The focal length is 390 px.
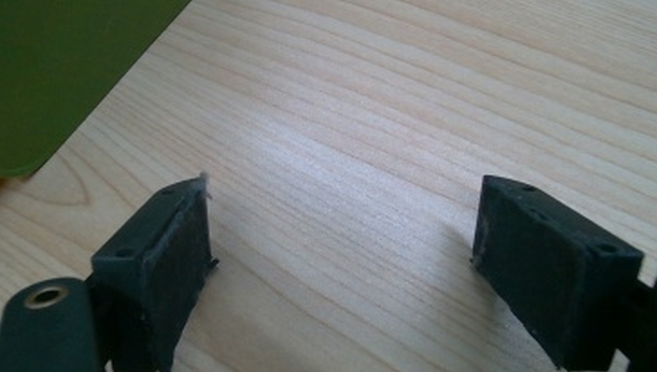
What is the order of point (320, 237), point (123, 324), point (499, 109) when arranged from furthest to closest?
point (499, 109)
point (320, 237)
point (123, 324)

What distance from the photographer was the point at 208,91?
133 millimetres

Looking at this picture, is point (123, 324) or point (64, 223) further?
point (64, 223)

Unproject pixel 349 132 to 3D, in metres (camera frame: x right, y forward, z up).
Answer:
(0.007, 0.128, 0.017)

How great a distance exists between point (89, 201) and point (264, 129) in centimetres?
5.6

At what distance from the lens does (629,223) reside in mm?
118

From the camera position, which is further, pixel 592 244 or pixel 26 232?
pixel 26 232

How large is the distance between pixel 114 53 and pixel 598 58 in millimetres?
175

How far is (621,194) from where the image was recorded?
4.81 inches

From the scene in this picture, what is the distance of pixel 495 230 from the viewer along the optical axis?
0.279ft

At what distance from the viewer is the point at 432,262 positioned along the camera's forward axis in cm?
10.8

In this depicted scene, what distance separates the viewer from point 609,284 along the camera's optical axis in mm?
62

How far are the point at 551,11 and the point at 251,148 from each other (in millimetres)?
135

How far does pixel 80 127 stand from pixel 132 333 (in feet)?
0.294

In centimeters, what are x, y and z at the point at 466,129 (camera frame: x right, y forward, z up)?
(4.5, 13.1, 1.9)

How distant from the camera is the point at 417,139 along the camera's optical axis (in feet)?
0.419

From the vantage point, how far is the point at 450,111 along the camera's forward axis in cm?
13.4

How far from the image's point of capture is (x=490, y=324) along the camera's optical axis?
0.333 ft

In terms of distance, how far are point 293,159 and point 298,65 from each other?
0.040 meters

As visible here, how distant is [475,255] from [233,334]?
0.217 feet

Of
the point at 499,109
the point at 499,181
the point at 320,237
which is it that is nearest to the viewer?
the point at 499,181

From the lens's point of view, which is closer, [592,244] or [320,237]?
[592,244]

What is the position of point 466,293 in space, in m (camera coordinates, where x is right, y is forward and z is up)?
(0.036, 0.105, -0.028)
